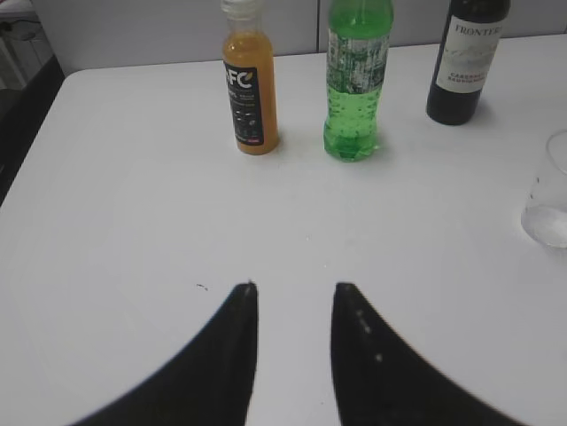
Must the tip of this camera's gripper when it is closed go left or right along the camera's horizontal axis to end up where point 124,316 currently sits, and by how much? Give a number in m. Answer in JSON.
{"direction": "left", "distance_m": 0.146}

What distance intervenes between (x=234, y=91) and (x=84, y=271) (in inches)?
9.35

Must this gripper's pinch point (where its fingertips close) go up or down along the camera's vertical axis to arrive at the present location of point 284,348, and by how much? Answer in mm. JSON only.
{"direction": "down", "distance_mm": 91}

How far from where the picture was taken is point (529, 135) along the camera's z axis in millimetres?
557

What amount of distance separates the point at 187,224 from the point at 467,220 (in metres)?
0.296

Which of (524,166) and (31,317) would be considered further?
(524,166)

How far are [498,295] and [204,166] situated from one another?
1.124 feet

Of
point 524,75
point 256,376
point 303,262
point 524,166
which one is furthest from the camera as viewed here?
point 524,75

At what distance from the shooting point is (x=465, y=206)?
1.556ft

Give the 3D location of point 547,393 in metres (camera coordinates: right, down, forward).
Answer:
(0.201, 0.149, 0.337)

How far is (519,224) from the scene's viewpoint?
45.5cm

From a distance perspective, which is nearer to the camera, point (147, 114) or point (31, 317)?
point (31, 317)

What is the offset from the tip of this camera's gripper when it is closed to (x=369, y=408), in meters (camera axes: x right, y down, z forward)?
(0.012, 0.003, -0.045)

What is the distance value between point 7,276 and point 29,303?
45 mm

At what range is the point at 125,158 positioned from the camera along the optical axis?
1.762ft

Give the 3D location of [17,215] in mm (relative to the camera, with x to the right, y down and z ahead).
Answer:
(-291, 16, 474)

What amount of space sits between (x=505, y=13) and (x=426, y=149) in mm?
165

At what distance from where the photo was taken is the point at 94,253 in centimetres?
43.7

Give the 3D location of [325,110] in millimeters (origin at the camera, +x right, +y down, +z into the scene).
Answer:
(54, -125, 603)

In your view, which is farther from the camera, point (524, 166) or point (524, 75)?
point (524, 75)

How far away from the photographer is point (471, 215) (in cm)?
46.5

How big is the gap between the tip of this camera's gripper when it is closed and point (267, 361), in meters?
0.259

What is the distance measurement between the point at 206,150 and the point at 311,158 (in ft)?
0.432

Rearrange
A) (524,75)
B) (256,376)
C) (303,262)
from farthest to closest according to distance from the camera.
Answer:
(524,75), (303,262), (256,376)

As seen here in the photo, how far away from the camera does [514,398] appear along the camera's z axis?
0.336m

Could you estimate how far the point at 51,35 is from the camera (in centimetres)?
65.3

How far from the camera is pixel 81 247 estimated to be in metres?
0.443
